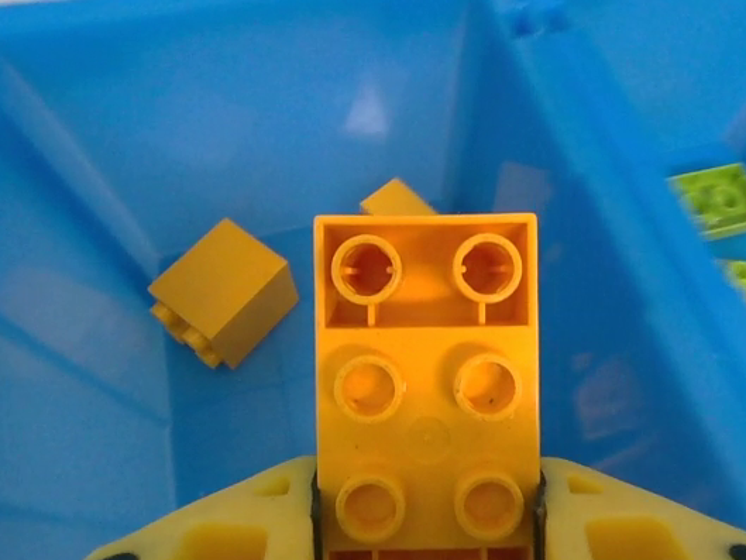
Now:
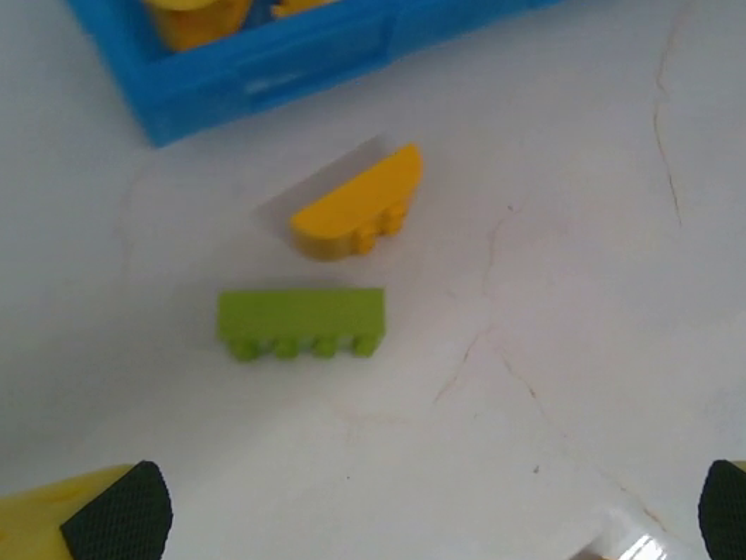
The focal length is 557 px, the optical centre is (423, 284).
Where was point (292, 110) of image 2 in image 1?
out of view
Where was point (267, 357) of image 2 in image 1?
out of view
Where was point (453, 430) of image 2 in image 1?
out of view
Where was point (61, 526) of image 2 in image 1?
on the gripper
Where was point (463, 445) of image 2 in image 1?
out of view
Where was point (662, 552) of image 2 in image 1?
out of view
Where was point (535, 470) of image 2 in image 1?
out of view
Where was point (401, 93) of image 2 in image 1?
out of view
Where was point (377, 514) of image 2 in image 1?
out of view
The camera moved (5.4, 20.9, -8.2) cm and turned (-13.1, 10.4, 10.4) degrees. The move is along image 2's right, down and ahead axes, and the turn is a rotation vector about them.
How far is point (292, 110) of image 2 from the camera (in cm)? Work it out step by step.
Same point in image 1: out of view, so can't triangulate
Depth by eye ≈ 26.8 cm
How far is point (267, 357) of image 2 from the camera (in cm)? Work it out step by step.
Same point in image 1: out of view, so can't triangulate
Depth by eye ≈ 23.5 cm
